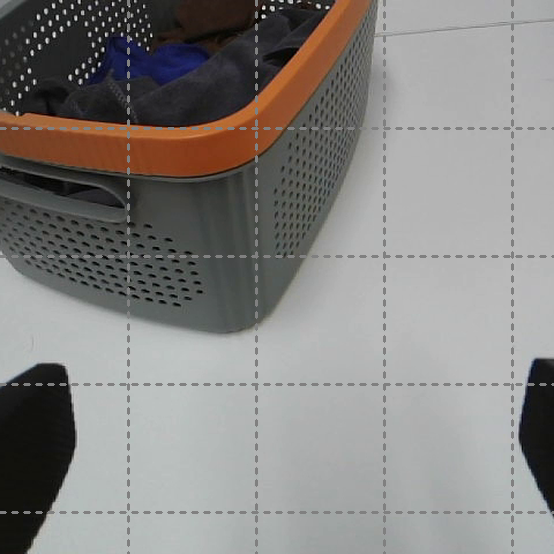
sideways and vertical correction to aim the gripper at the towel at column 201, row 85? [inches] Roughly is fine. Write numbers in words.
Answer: Left three inches, up one inch
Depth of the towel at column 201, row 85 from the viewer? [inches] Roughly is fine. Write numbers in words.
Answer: Twenty inches
